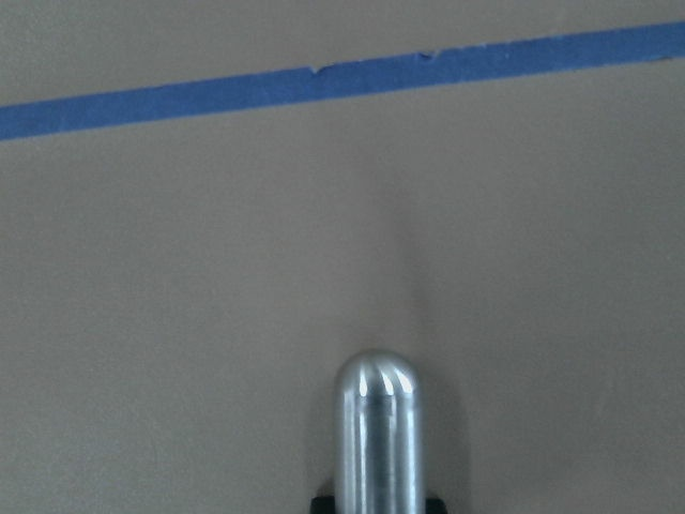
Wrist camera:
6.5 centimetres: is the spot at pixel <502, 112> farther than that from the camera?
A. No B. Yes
B.
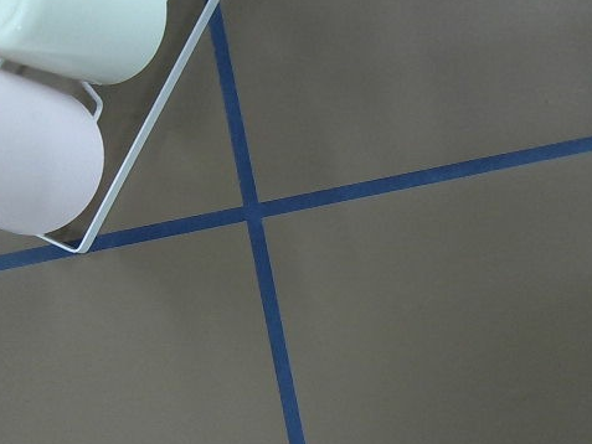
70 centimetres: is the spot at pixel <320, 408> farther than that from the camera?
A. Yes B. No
B.
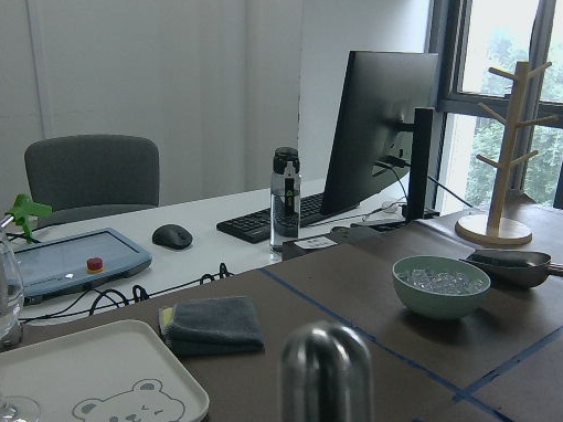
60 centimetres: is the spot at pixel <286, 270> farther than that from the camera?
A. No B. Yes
B.
